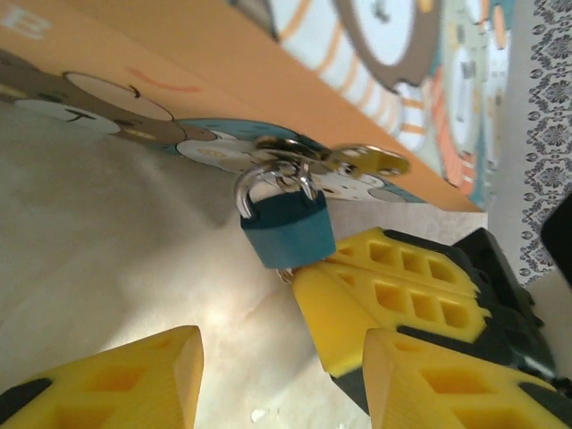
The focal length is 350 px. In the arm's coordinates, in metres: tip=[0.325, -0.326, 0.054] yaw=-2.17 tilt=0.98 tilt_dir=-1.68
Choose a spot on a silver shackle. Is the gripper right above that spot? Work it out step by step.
Silver shackle: at (279, 170)
Going straight down, the gripper lands at: (192, 315)
Gap right in the picture: about 0.001 m
Gap up in the picture: about 0.047 m
Picture right, in the arm's axes = (cos(yaw), sin(yaw)) = (cos(-2.17), sin(-2.17)) = (-0.564, -0.826)
Picture up, in the arm's axes = (-sin(yaw), cos(yaw)) = (0.826, -0.564)
Move = gap right * picture right + gap up * picture up = 0.001 * (-0.564, -0.826) + 0.047 * (0.826, -0.564) = (0.038, -0.027) m
Target = tip + move = (0.325, -0.326) + (0.038, -0.027) = (0.363, -0.353) m
Distance to move = sqrt(0.038^2 + (-0.027)^2) = 0.047 m
Lined up (within 0.02 m)? 0.047 >= 0.02, so no
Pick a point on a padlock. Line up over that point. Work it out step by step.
Padlock: at (287, 227)
Going straight down, the gripper lands at: (192, 315)
Gap right in the picture: about 0.007 m
Gap up in the picture: about 0.031 m
Picture right, in the arm's axes = (cos(yaw), sin(yaw)) = (cos(-2.17), sin(-2.17)) = (-0.564, -0.826)
Picture up, in the arm's axes = (-sin(yaw), cos(yaw)) = (0.826, -0.564)
Move = gap right * picture right + gap up * picture up = 0.007 * (-0.564, -0.826) + 0.031 * (0.826, -0.564) = (0.022, -0.023) m
Target = tip + move = (0.325, -0.326) + (0.022, -0.023) = (0.347, -0.349) m
Distance to move = sqrt(0.022^2 + (-0.023)^2) = 0.032 m
Lined up before moving (within 0.02 m)? 0.032 >= 0.02, so no
